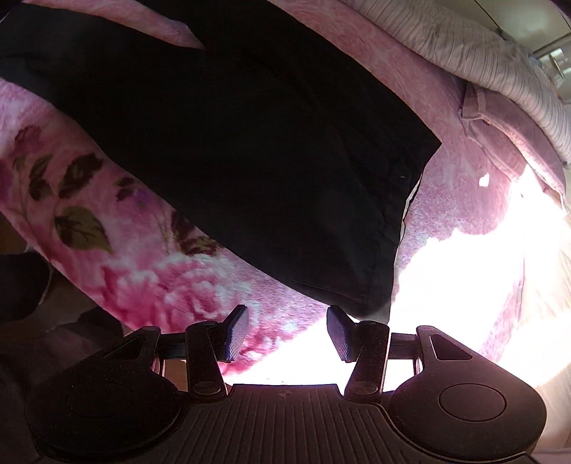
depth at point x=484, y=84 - 52 cm
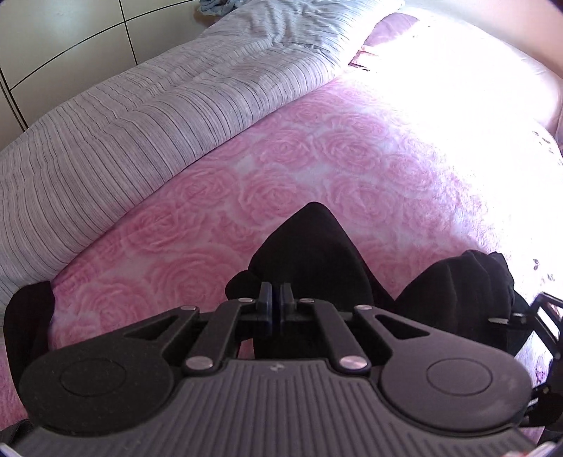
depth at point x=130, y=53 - 126 cm
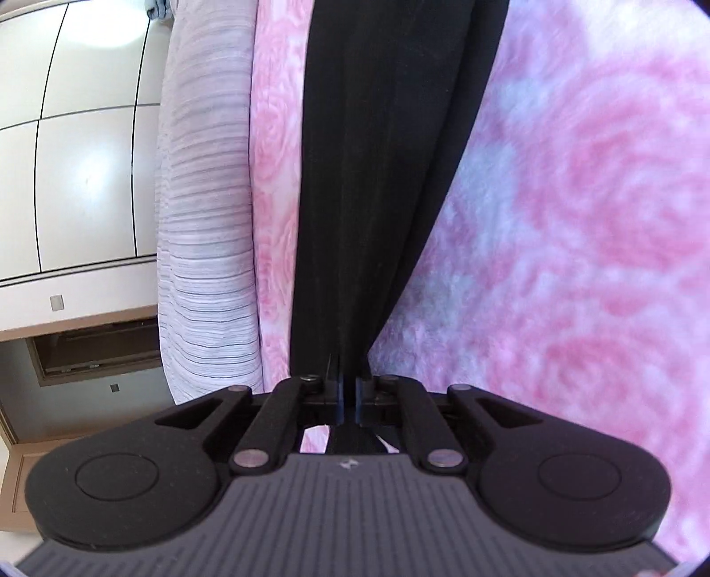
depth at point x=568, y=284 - 11 cm
